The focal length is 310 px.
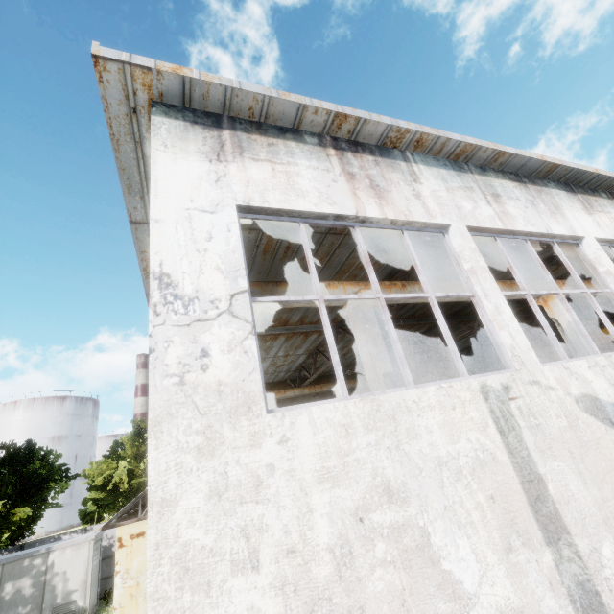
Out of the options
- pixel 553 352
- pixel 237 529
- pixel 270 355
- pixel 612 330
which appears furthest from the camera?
pixel 553 352

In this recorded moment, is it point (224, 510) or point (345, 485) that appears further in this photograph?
point (345, 485)

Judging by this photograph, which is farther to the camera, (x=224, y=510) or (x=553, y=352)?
(x=553, y=352)

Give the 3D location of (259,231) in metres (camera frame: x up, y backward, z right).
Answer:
(1.83, -7.45, -1.15)

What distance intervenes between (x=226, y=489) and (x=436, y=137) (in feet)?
22.1

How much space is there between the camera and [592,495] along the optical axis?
3660mm

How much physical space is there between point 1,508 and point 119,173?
20.4 meters

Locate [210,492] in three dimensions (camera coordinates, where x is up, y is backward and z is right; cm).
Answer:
(-148, -245, -77)

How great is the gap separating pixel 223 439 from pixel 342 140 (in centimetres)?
524

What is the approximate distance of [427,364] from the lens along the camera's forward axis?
2714 cm

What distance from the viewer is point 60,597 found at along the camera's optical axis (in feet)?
47.9

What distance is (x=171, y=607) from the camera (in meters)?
2.08

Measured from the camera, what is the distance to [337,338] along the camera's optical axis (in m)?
15.0

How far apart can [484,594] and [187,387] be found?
3.25 metres

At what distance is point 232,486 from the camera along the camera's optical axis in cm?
252

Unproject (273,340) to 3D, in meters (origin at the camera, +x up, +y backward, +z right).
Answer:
(-1.59, -14.77, -1.59)

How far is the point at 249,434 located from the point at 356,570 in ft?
4.58

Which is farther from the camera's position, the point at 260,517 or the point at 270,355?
the point at 270,355

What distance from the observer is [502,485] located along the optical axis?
3.33m

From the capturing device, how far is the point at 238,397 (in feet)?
9.39

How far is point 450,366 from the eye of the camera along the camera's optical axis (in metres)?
23.9

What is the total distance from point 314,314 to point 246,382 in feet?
33.0

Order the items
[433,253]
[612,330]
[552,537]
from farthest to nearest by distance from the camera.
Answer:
[433,253], [612,330], [552,537]
